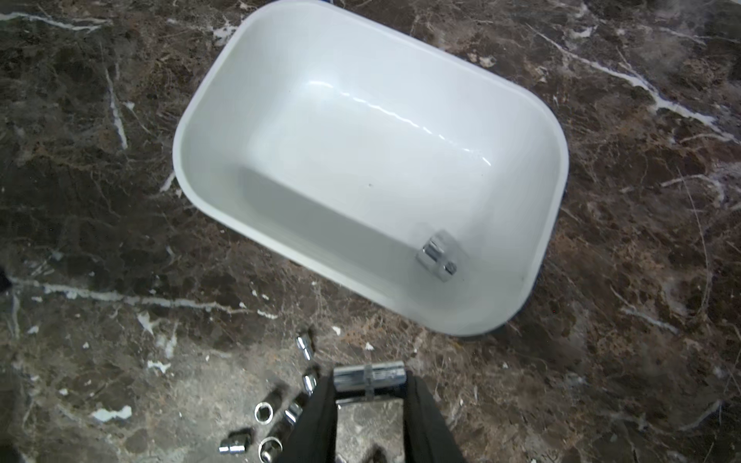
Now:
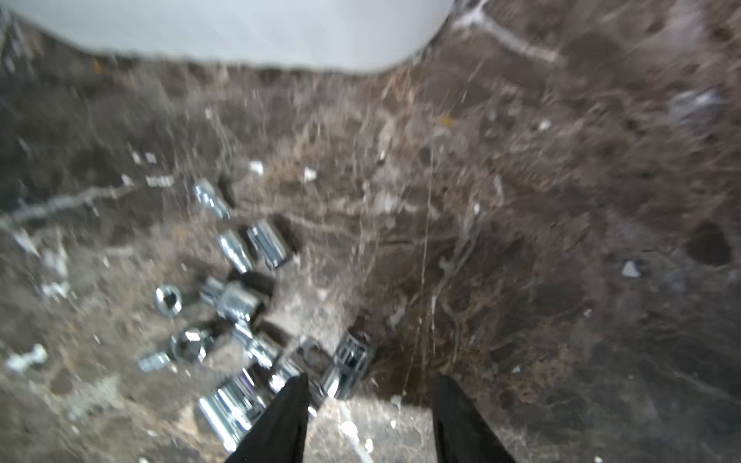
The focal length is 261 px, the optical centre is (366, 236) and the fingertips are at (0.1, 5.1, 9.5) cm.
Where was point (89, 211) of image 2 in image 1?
[206, 317]
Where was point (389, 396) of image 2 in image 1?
out of view
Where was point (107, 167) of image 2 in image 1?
[230, 291]
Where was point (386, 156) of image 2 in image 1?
[417, 351]
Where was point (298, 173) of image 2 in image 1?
[362, 343]
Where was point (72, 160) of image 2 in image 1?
[204, 276]
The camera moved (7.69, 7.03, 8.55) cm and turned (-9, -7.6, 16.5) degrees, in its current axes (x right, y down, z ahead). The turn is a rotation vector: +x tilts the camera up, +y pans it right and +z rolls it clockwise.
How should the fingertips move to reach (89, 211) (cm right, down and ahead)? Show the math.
Match in image 1: (206, 317)
Lens distortion: small
Without the rotation = (206, 317) rotated by (9, 7.6, -16.5) degrees = (276, 303)
Parallax in x = 276 - 89 = 187 px
Pixels from centre = 276 - 366 = -90 px
Depth = (focal length * move right - pixels from centre * move ahead) / parallax = (261 * 7.69 - (-90) * 8.55) / 187 = (2007.09 - (-769.5)) / 187 = 2776.59 / 187 = 14.8 cm
Right of the camera ~ -15.8 cm
Down from the camera ~ -1.3 cm
Offset = (right, down, depth) - fingertips = (-15.8, -1.3, 14.8) - (0.1, 5.1, 9.5) = (-15.9, -6.4, 5.3) cm
Is that point where the fingertips would close? no
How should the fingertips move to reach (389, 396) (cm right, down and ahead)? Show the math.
Match in image 1: out of view, so can't triangulate
Depth ~ 12.2 cm
Right of the camera ~ 1.0 cm
Down from the camera ~ 7.0 cm
Offset = (right, down, depth) - fingertips = (1.0, 7.0, 12.2) - (0.1, 5.1, 9.5) = (0.9, 1.9, 2.7) cm
Is that point where the fingertips would close? no
